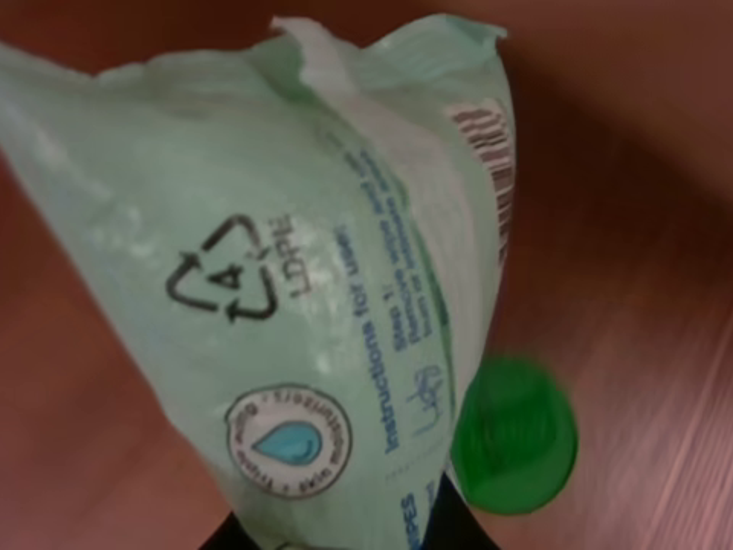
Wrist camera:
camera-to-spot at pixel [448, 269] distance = 0.073 meters
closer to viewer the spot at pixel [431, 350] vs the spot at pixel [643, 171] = The spot at pixel [431, 350]
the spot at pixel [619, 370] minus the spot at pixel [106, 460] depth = 0.062 meters
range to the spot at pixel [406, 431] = 0.069 meters
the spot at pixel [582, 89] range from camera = 0.381 meters
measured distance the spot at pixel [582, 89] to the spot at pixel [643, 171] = 0.078 meters
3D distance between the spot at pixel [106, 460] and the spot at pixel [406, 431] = 0.255 meters
